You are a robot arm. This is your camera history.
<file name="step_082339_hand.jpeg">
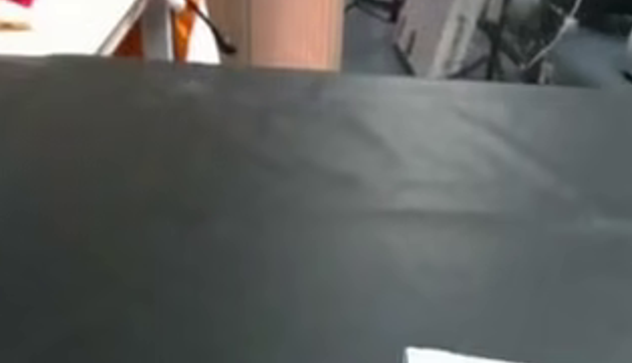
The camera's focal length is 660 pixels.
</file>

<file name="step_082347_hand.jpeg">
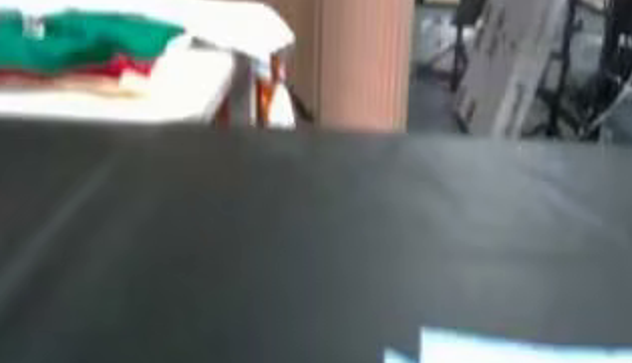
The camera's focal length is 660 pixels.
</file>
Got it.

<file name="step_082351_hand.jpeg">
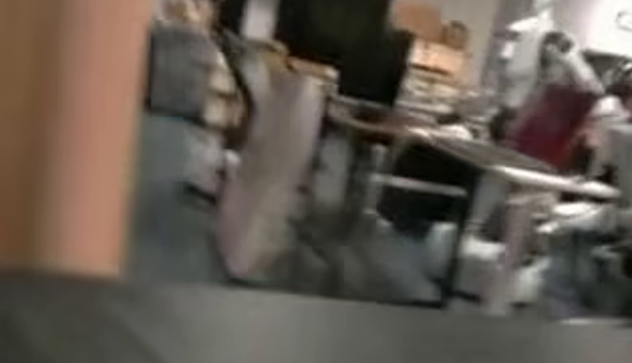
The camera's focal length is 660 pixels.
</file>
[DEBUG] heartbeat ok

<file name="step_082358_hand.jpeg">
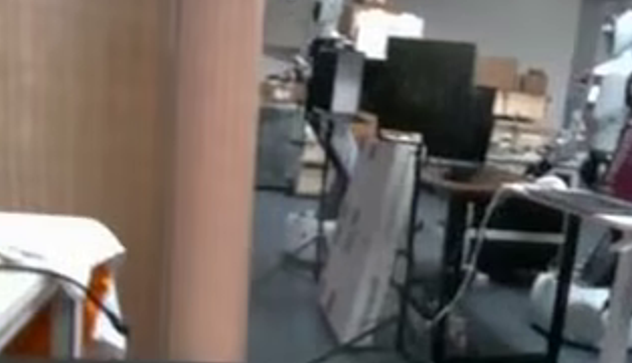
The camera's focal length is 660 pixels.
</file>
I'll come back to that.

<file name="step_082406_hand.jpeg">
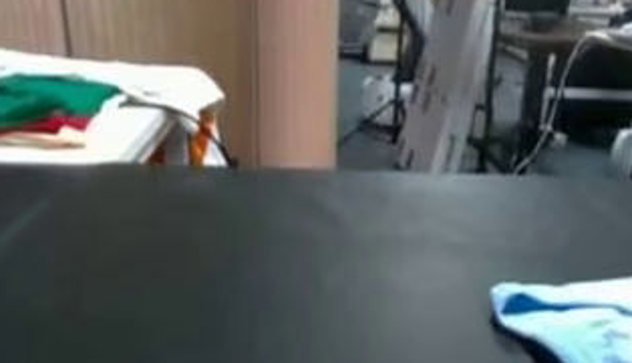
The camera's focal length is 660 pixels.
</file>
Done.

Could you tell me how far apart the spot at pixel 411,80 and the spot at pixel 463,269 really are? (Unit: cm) 354.5cm.
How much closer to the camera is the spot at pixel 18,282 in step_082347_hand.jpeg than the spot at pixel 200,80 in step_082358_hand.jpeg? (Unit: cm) 132.6cm.
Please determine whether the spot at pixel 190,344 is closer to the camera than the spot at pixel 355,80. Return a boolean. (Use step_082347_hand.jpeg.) True
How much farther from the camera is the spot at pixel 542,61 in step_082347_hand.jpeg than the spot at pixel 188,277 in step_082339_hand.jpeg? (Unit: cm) 210.1cm.
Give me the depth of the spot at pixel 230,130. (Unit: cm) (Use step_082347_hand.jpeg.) 55.9cm.
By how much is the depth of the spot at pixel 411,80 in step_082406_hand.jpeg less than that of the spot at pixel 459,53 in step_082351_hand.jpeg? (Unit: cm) 302.4cm.
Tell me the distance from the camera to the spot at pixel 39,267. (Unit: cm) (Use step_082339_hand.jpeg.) 29.3cm.
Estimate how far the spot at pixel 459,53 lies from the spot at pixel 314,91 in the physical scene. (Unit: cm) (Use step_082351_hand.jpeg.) 490.6cm.
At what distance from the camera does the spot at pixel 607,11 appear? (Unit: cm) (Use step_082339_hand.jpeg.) 362.4cm.
